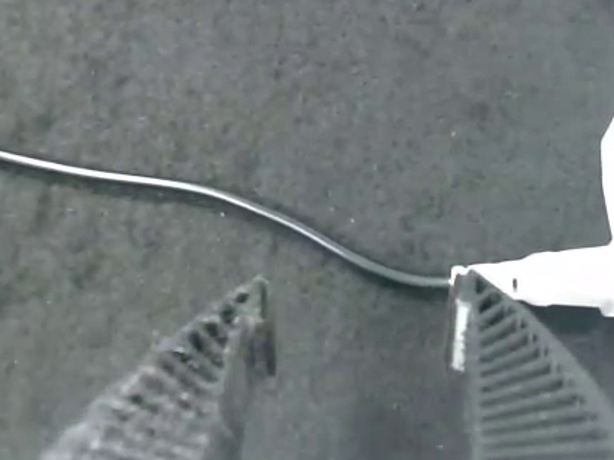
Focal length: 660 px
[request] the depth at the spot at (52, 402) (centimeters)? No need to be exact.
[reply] It's about 16cm away.
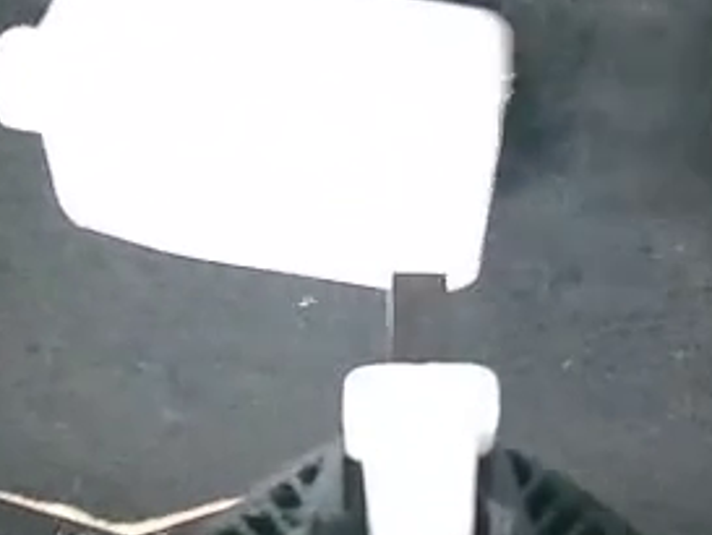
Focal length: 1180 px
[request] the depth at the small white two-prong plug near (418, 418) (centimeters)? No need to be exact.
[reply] It's about 12cm away.
